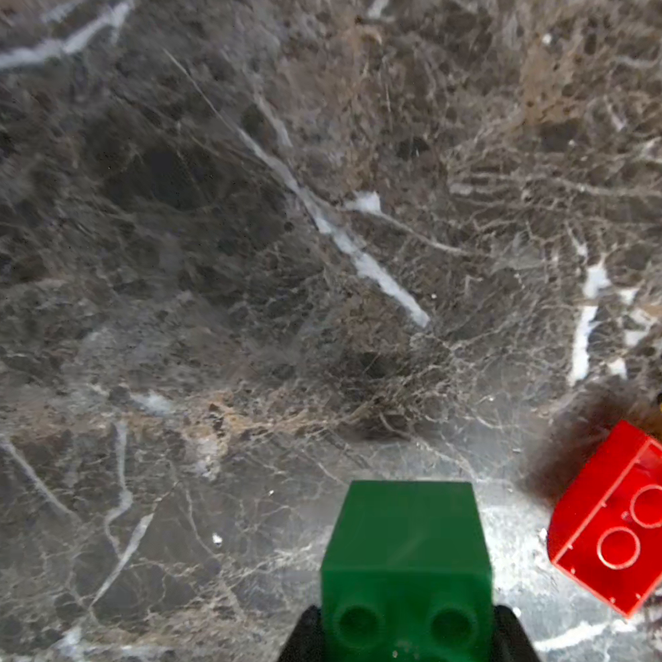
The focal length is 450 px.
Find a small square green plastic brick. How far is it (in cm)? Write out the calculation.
Location: (406, 574)
Edges: (322, 609), (491, 609)
Apparent size = 491 - 322 = 169 px
Physical size: about 3.0 cm
Distance from the camera = focal length * physical size / apparent size = 450 * 3.0 / 169 = 8.0 cm
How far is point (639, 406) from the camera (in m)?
0.156
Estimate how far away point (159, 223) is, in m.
0.151
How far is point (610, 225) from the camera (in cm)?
14.7
